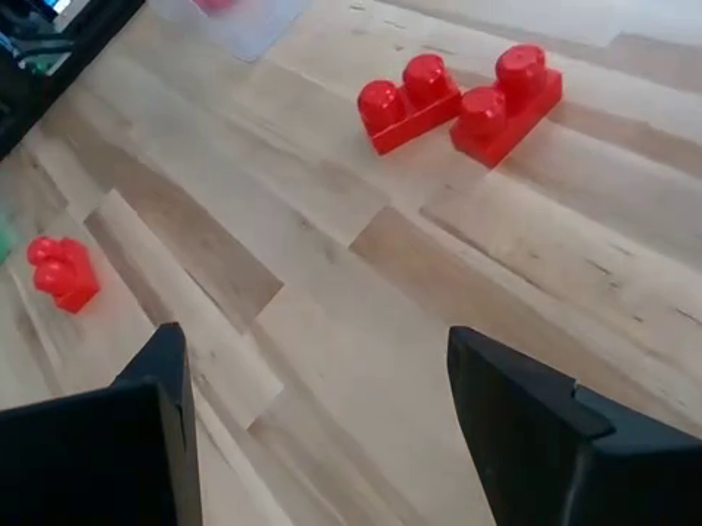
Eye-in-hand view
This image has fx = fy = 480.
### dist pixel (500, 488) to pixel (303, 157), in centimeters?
30.0 centimeters

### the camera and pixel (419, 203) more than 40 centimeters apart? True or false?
False

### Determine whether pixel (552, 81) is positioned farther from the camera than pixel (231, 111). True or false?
False

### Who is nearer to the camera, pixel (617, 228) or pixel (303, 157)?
Pixel (617, 228)

